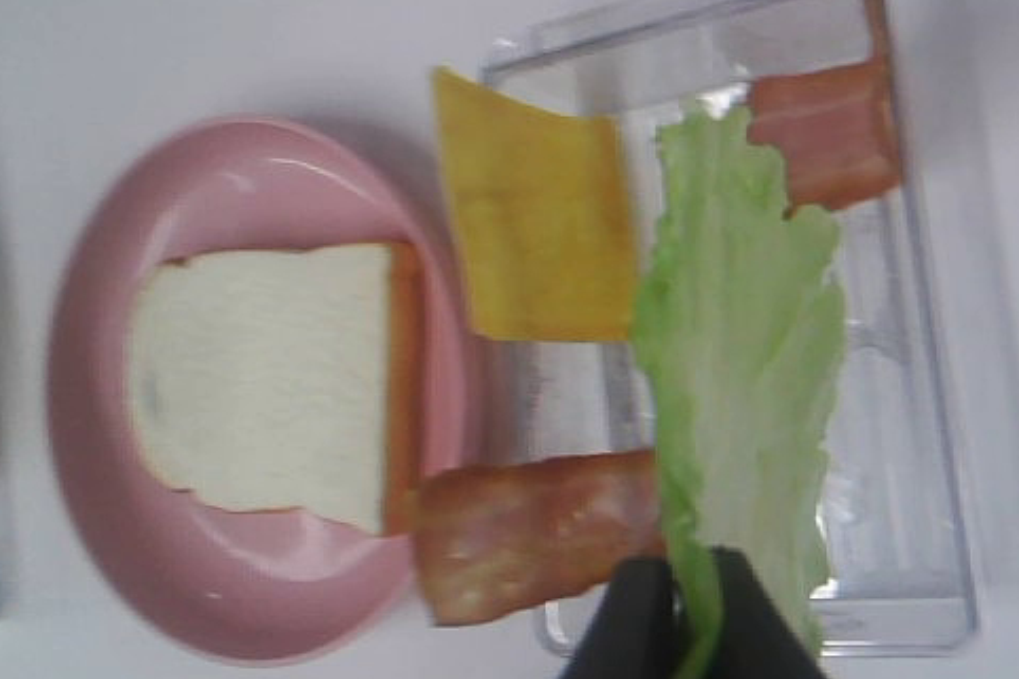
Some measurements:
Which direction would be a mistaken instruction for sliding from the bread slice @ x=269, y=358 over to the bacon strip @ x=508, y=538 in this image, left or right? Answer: Left.
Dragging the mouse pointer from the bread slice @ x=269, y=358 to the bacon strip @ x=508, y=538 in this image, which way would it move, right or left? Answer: Right.
